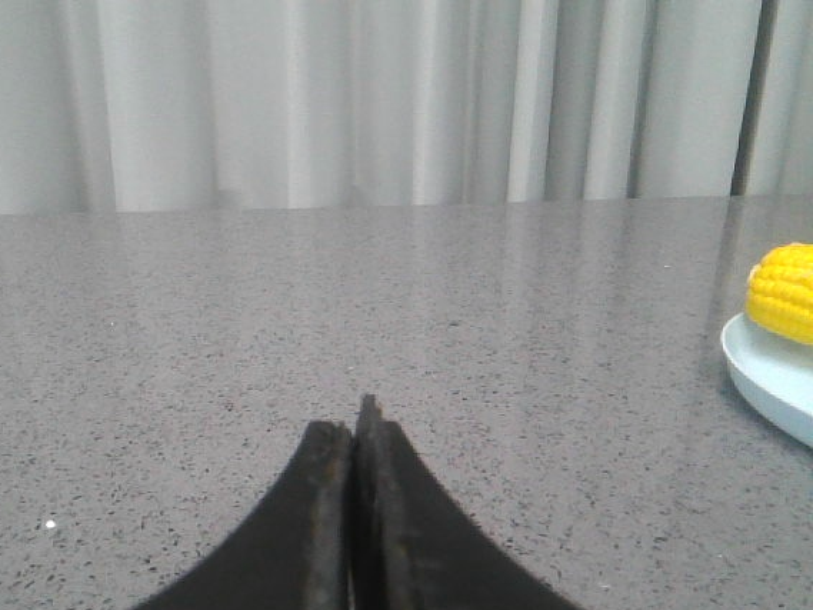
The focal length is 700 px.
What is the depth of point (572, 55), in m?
0.720
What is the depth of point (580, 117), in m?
0.745
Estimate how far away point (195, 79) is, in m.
0.696
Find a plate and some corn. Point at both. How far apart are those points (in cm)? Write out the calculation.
Plate: at (770, 365), depth ≈ 36.2 cm
Corn: at (779, 285), depth ≈ 35.4 cm
Offset across the image ≈ 4.1 cm
Depth offset = 36.2 - 35.4 = 0.8 cm
Distance = sqrt(offset across the image^2 + depth offset^2) = sqrt(4.1^2 + 0.8^2) = 4.2 cm
